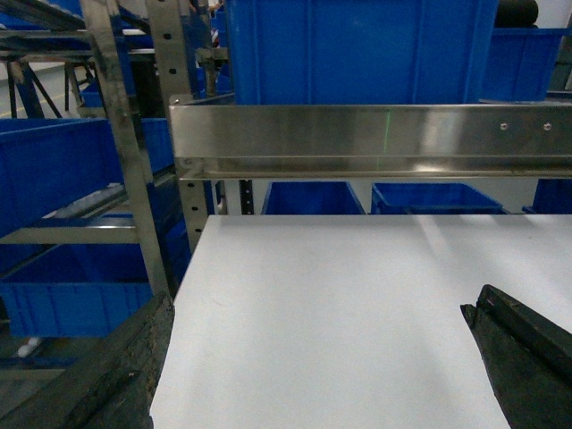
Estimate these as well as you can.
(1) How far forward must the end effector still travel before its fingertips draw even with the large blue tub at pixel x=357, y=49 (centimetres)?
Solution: ~42.8 centimetres
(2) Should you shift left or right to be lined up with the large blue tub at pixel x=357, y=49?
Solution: right
